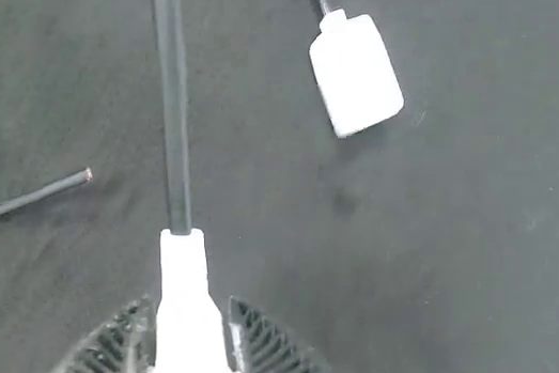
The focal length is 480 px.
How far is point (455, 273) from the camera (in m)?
0.281
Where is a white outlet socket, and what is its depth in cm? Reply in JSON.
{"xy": [356, 72], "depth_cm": 24.2}
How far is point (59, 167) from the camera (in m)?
0.223
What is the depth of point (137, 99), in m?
0.230
